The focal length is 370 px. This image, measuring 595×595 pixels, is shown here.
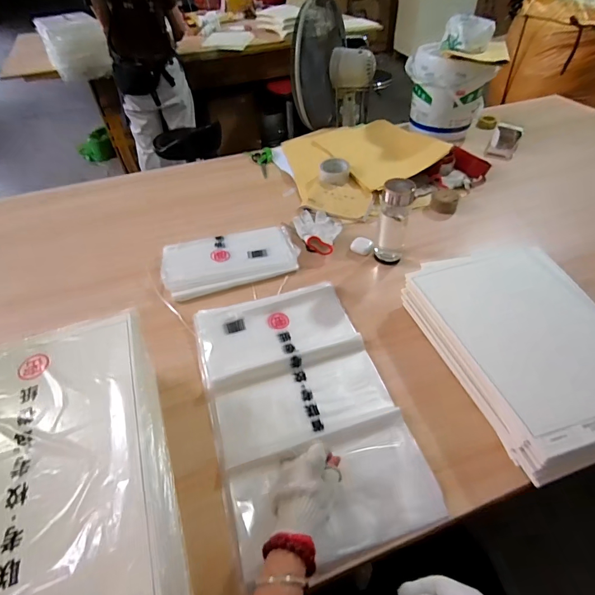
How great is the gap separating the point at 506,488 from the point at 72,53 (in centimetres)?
252.7

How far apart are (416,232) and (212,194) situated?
66.0 centimetres

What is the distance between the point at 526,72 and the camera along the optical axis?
6.149 feet

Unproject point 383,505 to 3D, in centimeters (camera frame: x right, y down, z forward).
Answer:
(12.0, 28.9, 51.8)

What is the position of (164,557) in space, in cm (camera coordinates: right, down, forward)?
(-12.2, 23.8, 34.1)

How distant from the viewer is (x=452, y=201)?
3.243 ft

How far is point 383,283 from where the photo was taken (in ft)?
2.740

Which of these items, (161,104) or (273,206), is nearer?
(273,206)

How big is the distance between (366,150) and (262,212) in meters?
0.392

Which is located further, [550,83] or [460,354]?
[550,83]

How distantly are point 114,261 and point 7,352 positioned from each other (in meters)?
0.605

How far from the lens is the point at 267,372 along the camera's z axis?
664 mm

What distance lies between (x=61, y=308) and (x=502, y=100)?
2.307m

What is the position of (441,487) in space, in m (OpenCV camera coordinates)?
(0.204, 0.270, 0.528)

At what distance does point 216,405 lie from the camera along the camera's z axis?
2.044 ft

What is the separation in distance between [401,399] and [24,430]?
532 millimetres

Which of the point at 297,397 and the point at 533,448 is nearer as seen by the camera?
the point at 533,448

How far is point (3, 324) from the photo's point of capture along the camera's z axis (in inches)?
31.87

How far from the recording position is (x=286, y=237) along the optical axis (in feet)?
3.034

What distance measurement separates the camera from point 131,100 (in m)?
2.011

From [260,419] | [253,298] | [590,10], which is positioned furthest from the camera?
[590,10]

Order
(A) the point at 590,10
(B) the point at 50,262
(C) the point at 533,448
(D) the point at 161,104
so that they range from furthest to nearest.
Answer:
1. (D) the point at 161,104
2. (A) the point at 590,10
3. (B) the point at 50,262
4. (C) the point at 533,448

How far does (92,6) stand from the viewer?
172.0 centimetres
